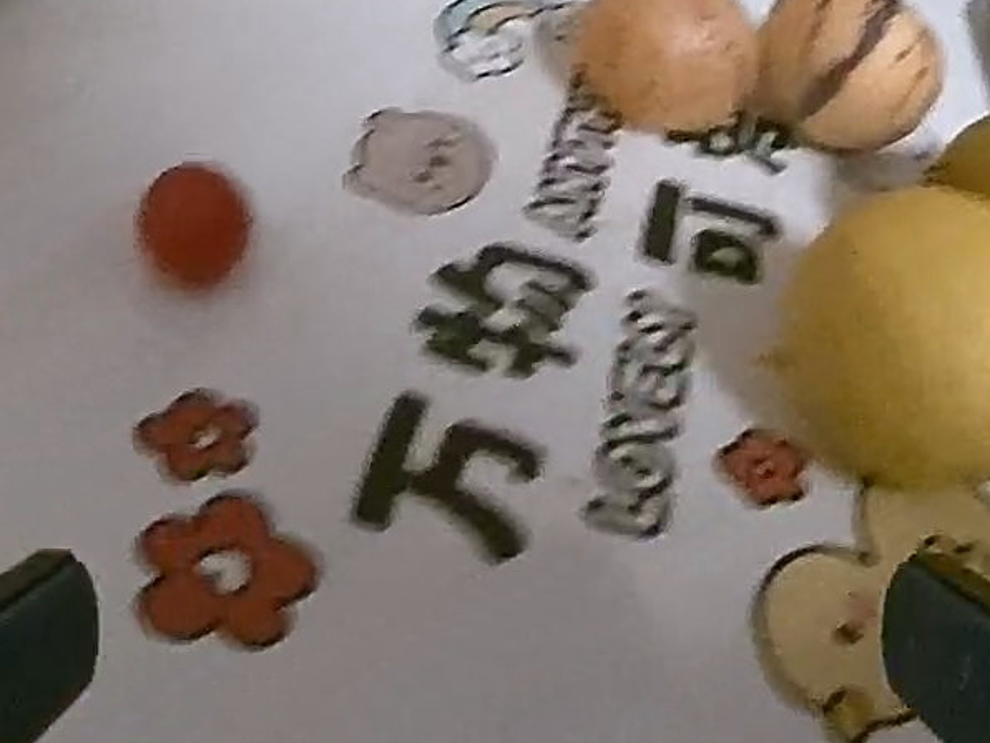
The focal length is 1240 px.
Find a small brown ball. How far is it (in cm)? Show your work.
Pixel: (666, 39)
Opposite edges: (575, 46), (758, 46)
Size in the image = 758 − 575 = 183 px
True size ≈ 4.7 cm
Distance = focal length × true size / size in the image = 1240 × 4.7 / 183 = 31.8 cm
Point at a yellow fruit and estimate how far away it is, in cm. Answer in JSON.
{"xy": [936, 339], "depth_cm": 21.3}
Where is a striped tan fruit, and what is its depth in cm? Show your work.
Pixel: (852, 62)
Opposite edges: (769, 14), (925, 114)
Size in the image = √((925 − 769)² + (114 − 14)²) = 185 px
True size ≈ 4.8 cm
Distance = focal length × true size / size in the image = 1240 × 4.8 / 185 = 32.2 cm
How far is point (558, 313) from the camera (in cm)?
26.4
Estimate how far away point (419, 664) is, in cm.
19.6
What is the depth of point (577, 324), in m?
0.26
